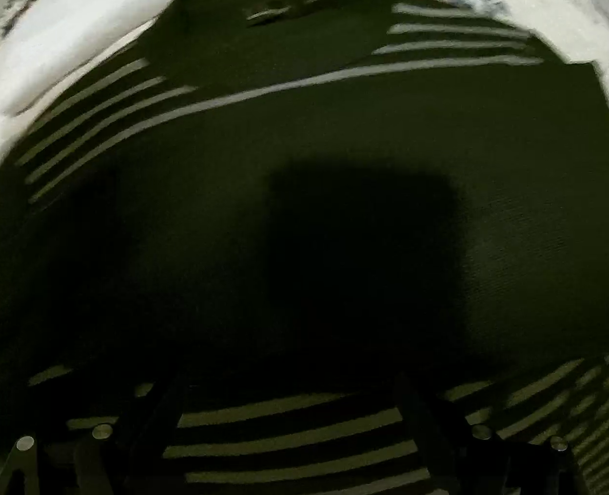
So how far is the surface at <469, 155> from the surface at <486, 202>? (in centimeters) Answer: About 1.9 cm
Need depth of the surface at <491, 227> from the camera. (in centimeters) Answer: About 10.3 cm
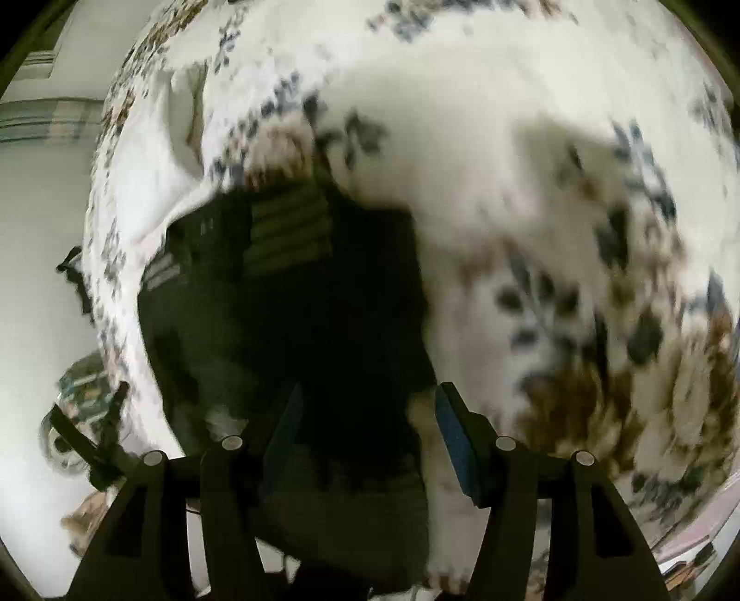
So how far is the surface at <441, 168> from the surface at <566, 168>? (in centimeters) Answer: About 10.1 cm
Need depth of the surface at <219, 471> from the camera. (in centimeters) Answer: About 6.1 cm
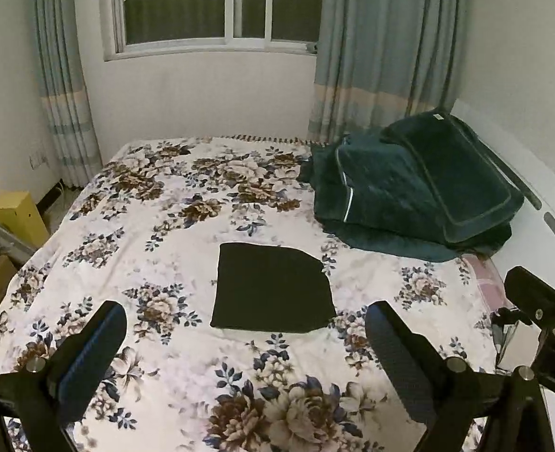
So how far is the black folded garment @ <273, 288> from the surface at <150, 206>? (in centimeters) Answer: About 58.0 cm
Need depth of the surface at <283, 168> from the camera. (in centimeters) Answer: About 129.2 cm
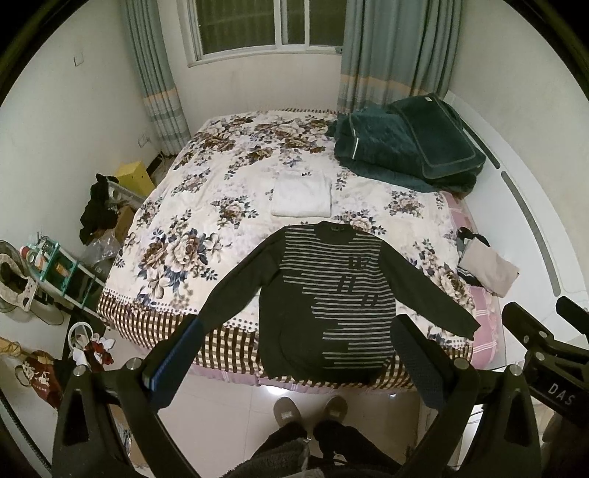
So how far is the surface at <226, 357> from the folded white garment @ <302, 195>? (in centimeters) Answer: About 72.1 cm
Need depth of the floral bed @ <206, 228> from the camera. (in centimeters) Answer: About 92.1 cm
